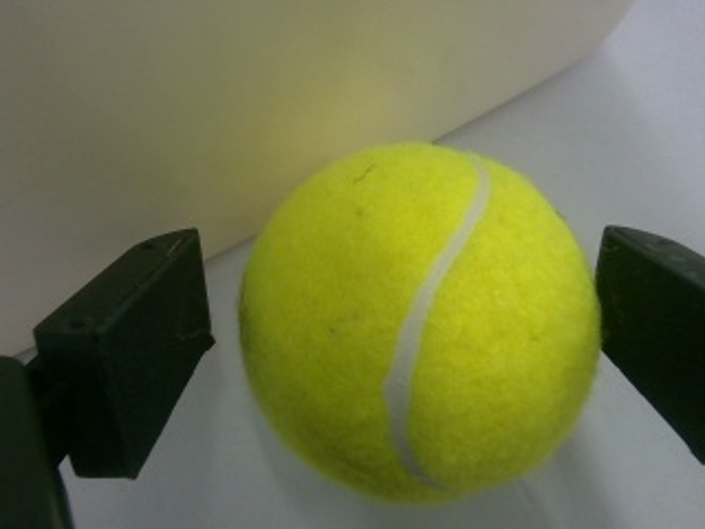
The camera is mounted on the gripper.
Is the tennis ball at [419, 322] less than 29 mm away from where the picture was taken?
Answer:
No
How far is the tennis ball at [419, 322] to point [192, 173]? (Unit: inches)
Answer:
I get 2.1 in.
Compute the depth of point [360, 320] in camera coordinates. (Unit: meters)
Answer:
Roughly 0.070 m from the viewpoint.
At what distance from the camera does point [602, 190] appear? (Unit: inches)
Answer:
I'd say 5.6 in.
